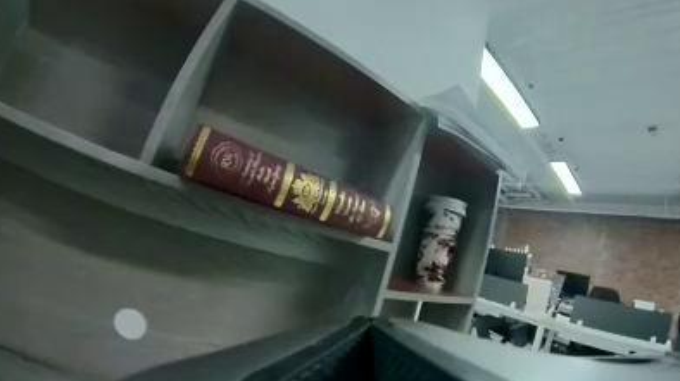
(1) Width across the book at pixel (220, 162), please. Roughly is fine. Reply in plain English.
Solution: The physical width of the book at pixel (220, 162) comes out to 4 centimetres.
